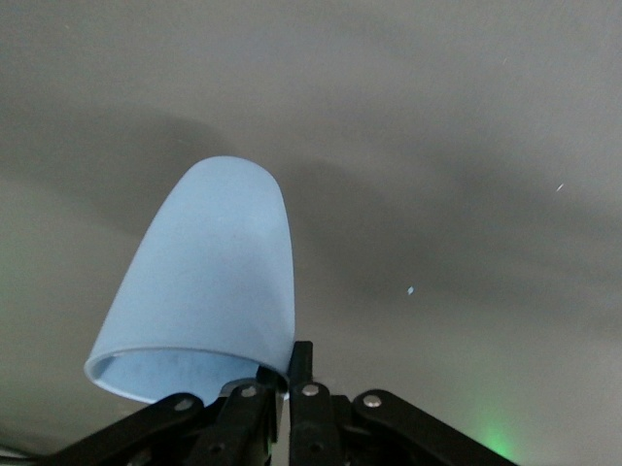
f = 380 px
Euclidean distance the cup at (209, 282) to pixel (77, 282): 11.9 in.
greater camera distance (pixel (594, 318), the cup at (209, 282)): Pixel (594, 318).
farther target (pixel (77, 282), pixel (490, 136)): Pixel (77, 282).
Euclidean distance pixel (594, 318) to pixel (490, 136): 9.9 in.
